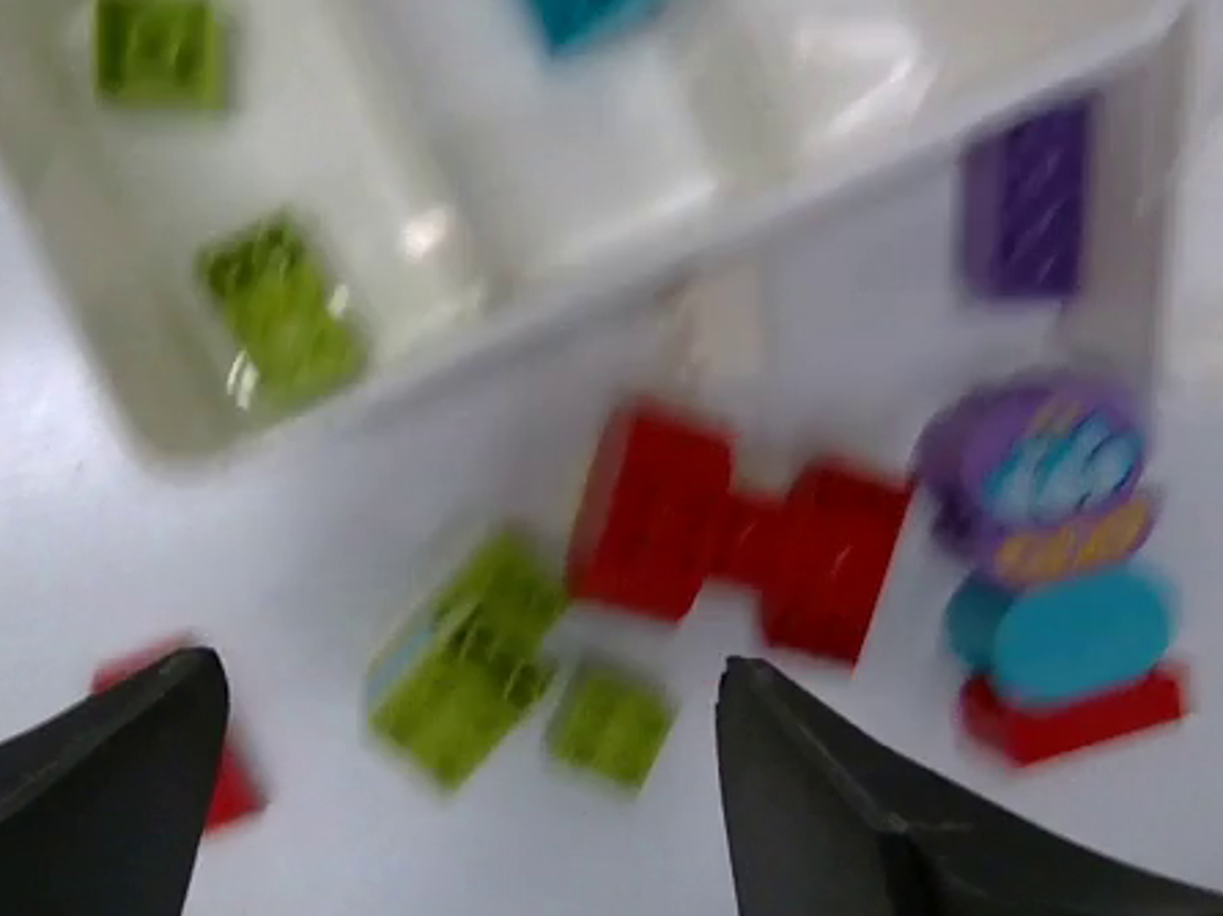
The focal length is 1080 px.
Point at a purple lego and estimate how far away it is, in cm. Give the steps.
Position in the image: (1026, 176)
Endpoints: (967, 194), (1088, 199)
Size in pixels = √((1088 - 967)² + (199 - 194)²) = 121 px
Real size ≈ 3.5 cm
Distance from the camera = focal length × real size / size in pixels = 1080 × 3.5 / 121 = 31.2 cm
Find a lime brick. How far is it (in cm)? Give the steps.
Position in the image: (612, 725)
Endpoints: (562, 700), (660, 749)
Size in pixels = √((660 - 562)² + (749 - 700)²) = 110 px
Real size ≈ 3.5 cm
Distance from the camera = focal length × real size / size in pixels = 1080 × 3.5 / 110 = 34.4 cm
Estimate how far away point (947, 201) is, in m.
0.34
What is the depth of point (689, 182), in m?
0.33
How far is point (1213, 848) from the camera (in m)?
0.39
